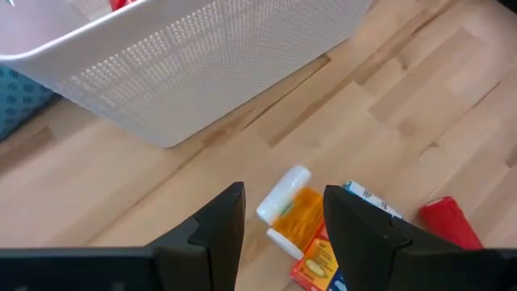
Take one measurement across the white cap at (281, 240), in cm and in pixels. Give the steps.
Real span ~ 4.8 cm
Edge pixels: (268, 230), (301, 257)
Apparent span = sqrt((301 - 268)**2 + (257 - 230)**2) = 43 px
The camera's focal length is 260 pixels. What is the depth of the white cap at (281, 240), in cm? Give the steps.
Distance from the camera = focal length * real span / apparent span = 260 * 4.8 / 43 = 29.0 cm
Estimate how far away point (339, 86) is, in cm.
39.2
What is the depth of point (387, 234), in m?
0.064
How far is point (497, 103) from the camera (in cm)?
38.6
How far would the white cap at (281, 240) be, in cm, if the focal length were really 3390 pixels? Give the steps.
Distance from the camera = focal length * real span / apparent span = 3390 * 4.8 / 43 = 378.4 cm
